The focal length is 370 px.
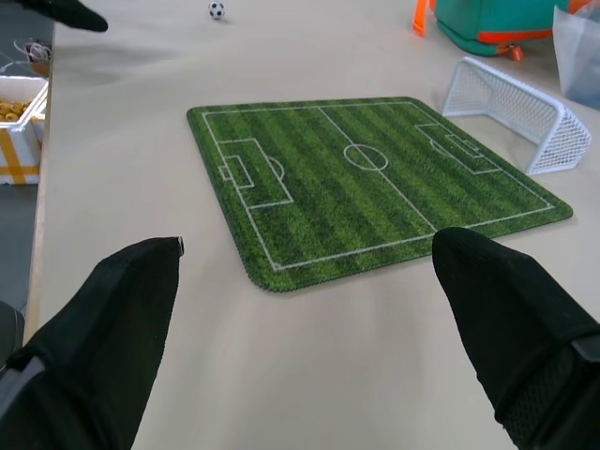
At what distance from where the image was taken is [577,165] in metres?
0.310

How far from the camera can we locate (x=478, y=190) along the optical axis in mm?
256

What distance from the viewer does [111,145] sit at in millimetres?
248

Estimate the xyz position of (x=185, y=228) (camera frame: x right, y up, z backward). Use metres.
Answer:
(-0.060, -0.002, -0.198)

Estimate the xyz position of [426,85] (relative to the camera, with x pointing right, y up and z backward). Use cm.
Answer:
(14.5, 15.6, -40.9)

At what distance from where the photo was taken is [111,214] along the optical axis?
7.83 inches

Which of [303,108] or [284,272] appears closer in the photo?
[284,272]

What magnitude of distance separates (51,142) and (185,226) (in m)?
0.125

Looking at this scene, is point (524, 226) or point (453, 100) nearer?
point (524, 226)

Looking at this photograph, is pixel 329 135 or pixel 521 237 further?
pixel 329 135

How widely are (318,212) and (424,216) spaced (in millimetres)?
66

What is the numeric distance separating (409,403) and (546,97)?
0.242 metres

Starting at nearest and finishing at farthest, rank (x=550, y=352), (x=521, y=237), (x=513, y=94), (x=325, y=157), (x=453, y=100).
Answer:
(x=550, y=352) < (x=521, y=237) < (x=325, y=157) < (x=513, y=94) < (x=453, y=100)

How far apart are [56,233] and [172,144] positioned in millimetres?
102

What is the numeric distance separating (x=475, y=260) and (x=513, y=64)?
58.0 cm

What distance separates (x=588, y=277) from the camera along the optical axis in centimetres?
19.9

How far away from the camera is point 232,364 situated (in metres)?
0.143

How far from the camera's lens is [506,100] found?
32.3 centimetres

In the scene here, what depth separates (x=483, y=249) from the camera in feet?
0.265

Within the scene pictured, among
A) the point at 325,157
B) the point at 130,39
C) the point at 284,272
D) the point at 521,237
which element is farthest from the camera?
the point at 130,39

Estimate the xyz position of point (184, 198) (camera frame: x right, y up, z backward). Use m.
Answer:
(-0.066, 0.016, -0.217)

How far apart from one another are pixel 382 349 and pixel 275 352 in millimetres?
45

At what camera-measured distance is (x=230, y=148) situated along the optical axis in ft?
0.853
